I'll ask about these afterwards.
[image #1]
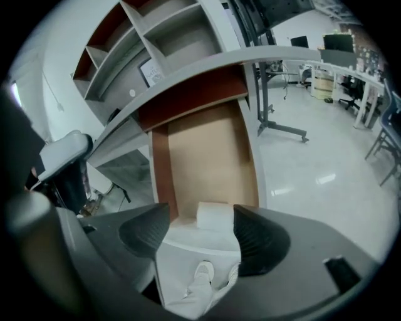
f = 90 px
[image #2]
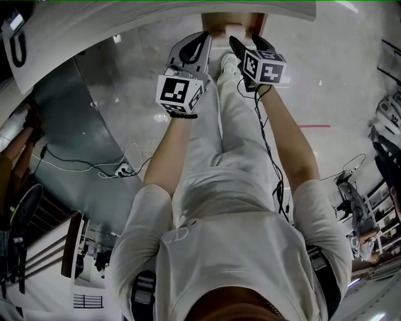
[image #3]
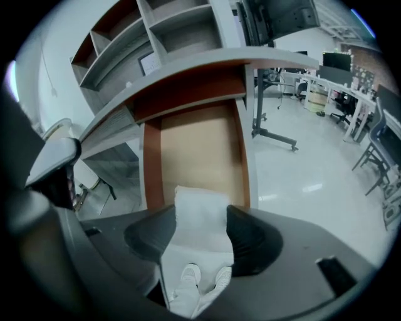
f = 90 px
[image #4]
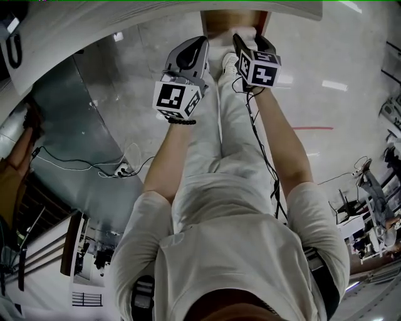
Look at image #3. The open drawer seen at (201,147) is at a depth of 19.4 cm.
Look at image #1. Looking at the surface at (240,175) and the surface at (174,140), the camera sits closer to the surface at (240,175).
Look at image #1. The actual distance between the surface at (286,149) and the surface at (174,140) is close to 110.6 cm.
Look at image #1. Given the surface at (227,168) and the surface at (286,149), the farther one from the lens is the surface at (286,149).
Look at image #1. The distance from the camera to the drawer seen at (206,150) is 19.8 cm.
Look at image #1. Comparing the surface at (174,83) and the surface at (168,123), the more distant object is the surface at (168,123).
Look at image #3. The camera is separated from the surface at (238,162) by 17.5 cm.
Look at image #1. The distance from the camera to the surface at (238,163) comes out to 17.6 cm.
